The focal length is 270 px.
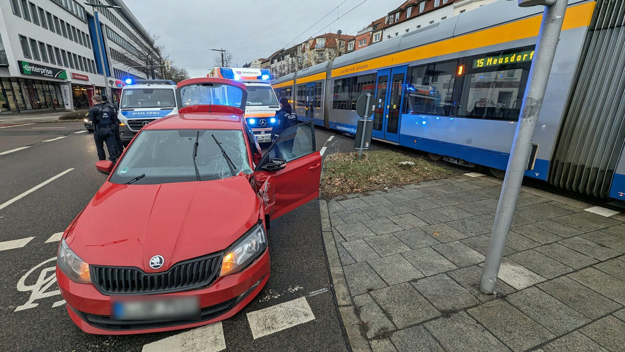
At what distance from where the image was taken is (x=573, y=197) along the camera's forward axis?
5.17 metres

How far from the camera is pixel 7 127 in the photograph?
16469 millimetres

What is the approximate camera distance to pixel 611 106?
4.33 metres

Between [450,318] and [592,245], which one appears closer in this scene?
[450,318]

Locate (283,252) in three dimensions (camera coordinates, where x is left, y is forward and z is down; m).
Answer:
(0.37, 3.52, 0.99)

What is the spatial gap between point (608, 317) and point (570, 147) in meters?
3.54

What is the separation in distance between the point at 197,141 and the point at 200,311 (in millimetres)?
2062

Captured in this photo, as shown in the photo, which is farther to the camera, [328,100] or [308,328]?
[328,100]

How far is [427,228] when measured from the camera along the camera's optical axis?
13.4ft

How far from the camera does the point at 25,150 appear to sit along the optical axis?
32.6ft

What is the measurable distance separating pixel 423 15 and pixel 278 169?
43.4 m

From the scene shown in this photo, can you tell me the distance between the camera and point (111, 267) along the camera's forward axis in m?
1.97

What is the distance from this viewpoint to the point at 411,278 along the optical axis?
2.95 meters

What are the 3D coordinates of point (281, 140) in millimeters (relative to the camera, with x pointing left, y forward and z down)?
(429, 3771, -490)

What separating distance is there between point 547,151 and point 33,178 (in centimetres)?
1117

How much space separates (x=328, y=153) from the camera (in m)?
9.58

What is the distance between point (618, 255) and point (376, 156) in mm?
5576

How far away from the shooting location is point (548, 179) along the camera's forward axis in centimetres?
514

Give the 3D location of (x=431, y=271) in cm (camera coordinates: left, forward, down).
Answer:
(-134, 306, 108)

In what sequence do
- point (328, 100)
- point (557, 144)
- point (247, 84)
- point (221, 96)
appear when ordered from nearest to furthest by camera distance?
point (557, 144) → point (221, 96) → point (247, 84) → point (328, 100)

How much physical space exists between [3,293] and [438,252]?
4.71 metres

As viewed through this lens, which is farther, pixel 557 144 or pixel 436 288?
pixel 557 144

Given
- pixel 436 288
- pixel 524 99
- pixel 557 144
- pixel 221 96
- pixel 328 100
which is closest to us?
pixel 524 99
